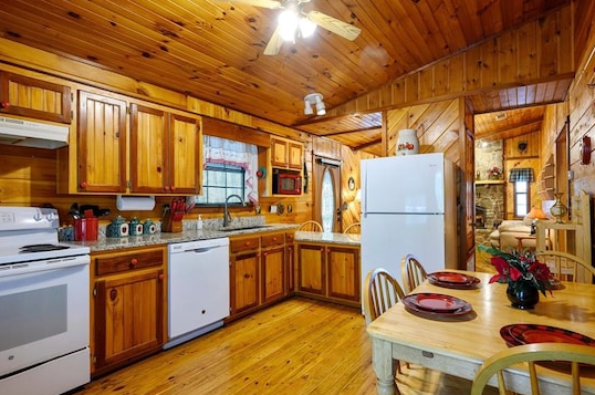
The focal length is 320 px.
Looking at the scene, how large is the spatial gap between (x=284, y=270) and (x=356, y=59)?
250cm

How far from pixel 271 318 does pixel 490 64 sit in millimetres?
3509

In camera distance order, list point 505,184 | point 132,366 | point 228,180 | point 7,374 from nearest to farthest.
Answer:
point 7,374
point 132,366
point 228,180
point 505,184

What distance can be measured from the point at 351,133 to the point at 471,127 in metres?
1.94

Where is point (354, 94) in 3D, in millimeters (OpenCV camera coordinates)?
(738, -1310, 4059)

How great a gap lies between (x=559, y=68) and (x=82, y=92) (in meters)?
4.13

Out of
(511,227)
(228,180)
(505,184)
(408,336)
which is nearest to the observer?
(408,336)

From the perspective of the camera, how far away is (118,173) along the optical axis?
2720 millimetres

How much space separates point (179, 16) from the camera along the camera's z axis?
236 cm

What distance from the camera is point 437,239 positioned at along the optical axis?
2.74m

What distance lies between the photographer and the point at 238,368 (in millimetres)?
2360

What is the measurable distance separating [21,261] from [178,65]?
1.90 m

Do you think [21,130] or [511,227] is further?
[511,227]

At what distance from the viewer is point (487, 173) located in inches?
347

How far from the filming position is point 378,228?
10.1ft

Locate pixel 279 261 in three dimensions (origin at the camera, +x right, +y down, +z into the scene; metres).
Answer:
(-0.21, 0.76, 3.75)

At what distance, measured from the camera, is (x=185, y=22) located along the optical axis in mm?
2433

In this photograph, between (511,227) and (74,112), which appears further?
(511,227)

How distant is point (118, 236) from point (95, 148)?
76 centimetres

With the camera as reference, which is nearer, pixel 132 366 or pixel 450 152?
pixel 132 366

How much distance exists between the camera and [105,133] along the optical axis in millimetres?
2639

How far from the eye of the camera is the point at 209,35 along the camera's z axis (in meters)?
2.62

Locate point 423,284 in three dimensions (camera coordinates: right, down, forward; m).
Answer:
(0.71, 0.50, 1.75)
